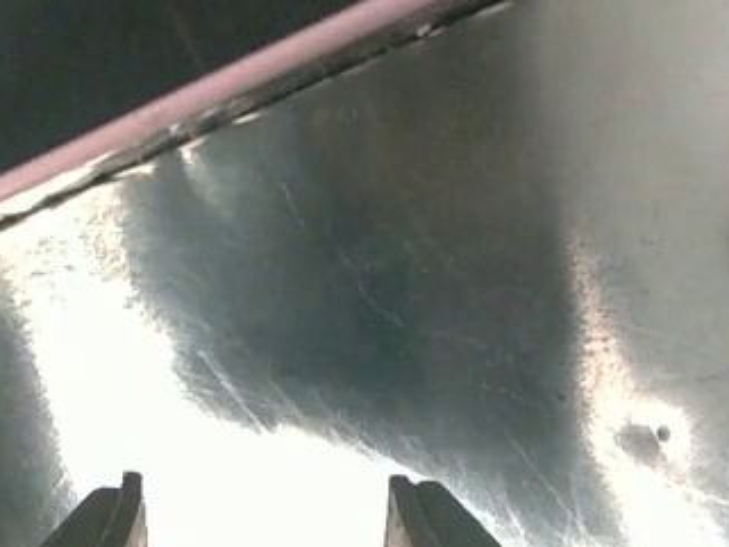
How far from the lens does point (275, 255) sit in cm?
11.5

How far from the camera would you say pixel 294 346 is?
11.8 cm

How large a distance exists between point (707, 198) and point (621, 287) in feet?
0.047

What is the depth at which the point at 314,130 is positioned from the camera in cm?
11.2

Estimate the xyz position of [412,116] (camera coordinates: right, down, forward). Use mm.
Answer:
(6, -19, 111)

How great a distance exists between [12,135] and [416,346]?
0.062 m

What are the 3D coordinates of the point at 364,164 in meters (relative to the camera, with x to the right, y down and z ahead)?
(0.000, -0.014, 0.112)

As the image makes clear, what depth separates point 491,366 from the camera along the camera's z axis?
0.382ft

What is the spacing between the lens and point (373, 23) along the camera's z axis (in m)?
0.064

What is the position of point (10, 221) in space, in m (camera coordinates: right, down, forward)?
(-0.048, -0.007, 0.116)

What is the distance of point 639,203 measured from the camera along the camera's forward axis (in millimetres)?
111

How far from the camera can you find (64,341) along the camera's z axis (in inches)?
4.70

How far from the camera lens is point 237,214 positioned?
0.114m

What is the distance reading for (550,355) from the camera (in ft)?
0.379

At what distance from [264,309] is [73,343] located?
0.027 meters

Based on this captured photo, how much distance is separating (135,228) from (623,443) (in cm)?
6.8

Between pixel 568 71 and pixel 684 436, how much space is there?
47 mm

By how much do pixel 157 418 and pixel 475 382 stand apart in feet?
0.141
